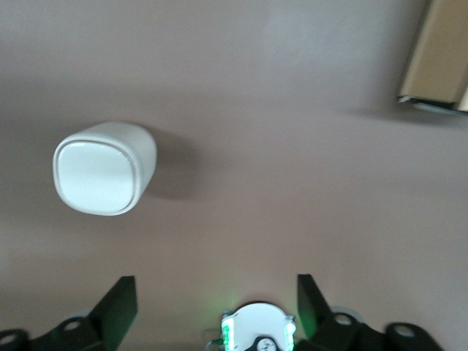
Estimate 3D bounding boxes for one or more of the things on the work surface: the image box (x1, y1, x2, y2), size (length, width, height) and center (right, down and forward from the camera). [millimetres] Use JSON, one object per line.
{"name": "white plastic container", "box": [53, 122, 156, 216], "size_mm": [137, 132, 139], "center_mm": [-207, -25, 496]}

